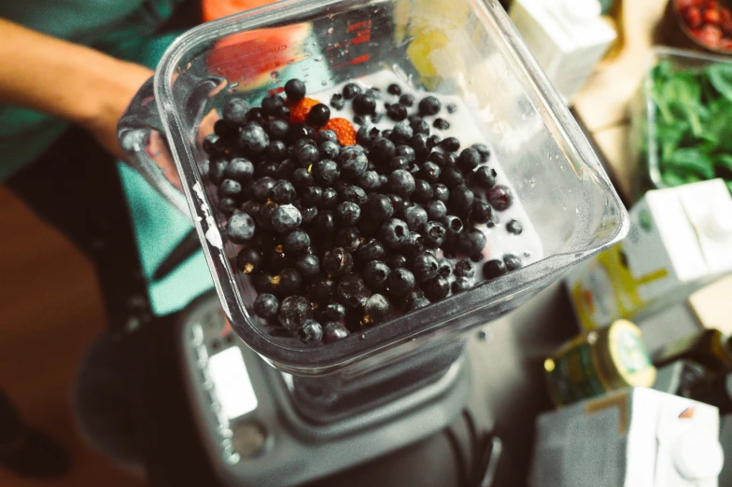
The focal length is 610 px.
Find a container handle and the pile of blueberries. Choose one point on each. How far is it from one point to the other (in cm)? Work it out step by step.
Container handle: at (150, 147), depth ≈ 31.8 cm
Pile of blueberries: at (352, 211), depth ≈ 28.7 cm
Offset in the image plane ≈ 11.1 cm
Depth offset = 31.8 − 28.7 = 3.1 cm
Distance = √(offset in the image plane² + depth offset²) = √(11.1² + 3.1²) = 11.5 cm
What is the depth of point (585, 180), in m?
0.283
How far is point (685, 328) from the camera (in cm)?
39.5
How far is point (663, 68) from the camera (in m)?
0.460
